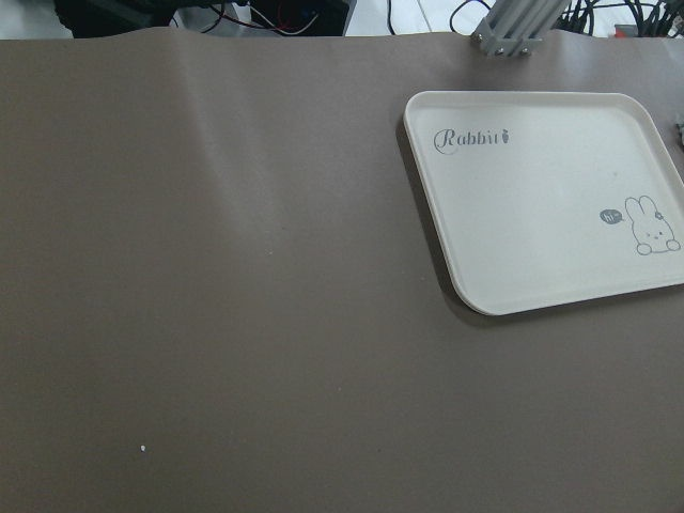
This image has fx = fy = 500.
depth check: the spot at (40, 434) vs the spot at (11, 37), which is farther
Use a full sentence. Of the spot at (40, 434) and the spot at (11, 37), the one farther from the camera is the spot at (11, 37).
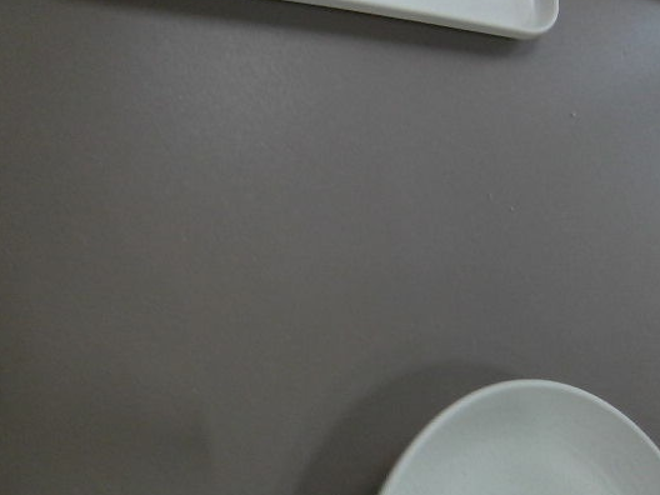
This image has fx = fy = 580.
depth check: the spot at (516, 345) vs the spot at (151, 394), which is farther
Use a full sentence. Of the spot at (516, 345) and the spot at (151, 394), the one farther from the camera is the spot at (516, 345).
